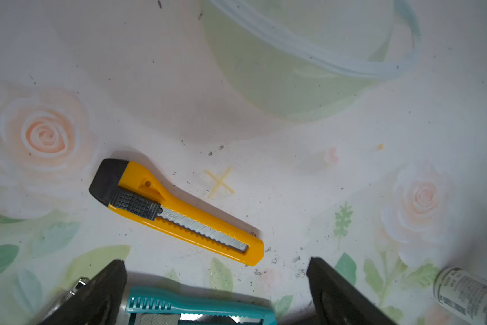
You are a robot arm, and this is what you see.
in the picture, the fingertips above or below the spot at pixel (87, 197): below
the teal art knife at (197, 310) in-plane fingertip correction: left 1.8 centimetres; down 9.2 centimetres
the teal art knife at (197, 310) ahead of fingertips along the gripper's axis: 3.1 centimetres
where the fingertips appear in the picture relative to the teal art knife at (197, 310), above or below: above
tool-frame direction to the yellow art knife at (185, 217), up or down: down
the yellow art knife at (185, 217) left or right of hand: left
